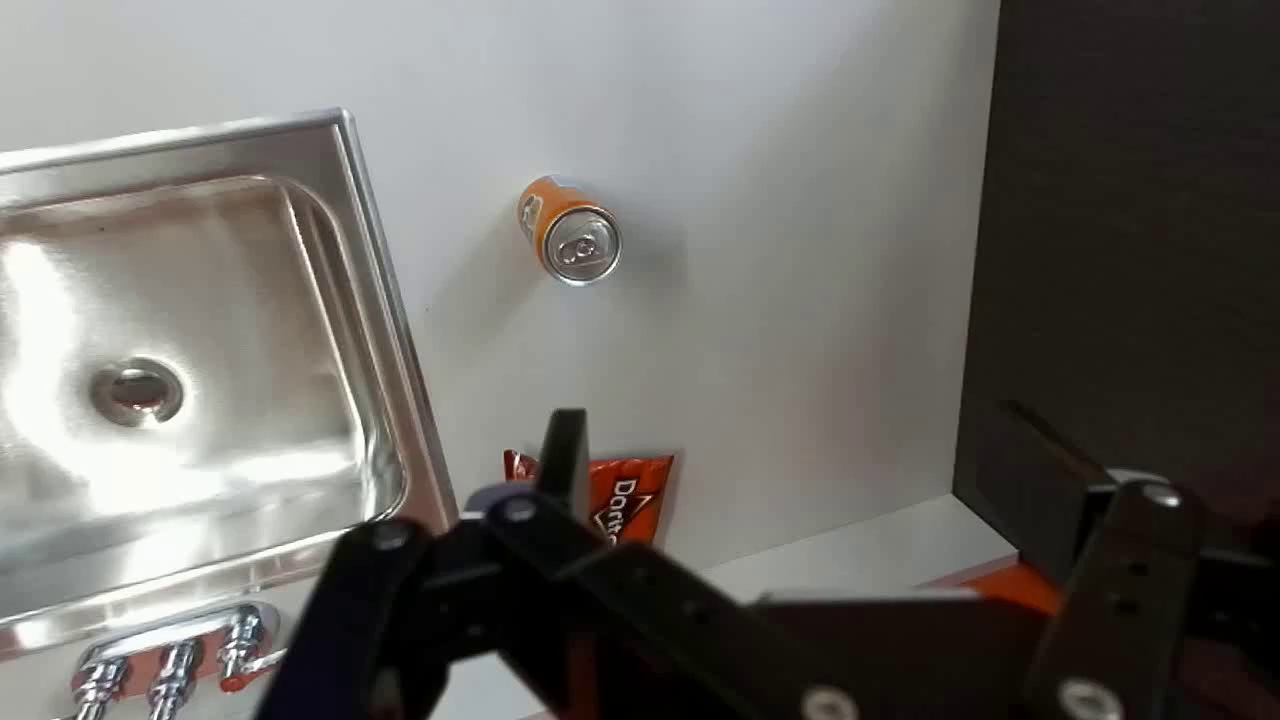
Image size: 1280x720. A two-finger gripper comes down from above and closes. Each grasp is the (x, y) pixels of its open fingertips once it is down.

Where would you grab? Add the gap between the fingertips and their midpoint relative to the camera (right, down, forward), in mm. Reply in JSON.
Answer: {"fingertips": [[527, 267], [613, 198]], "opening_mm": 75, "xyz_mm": [-52, -81, 498]}

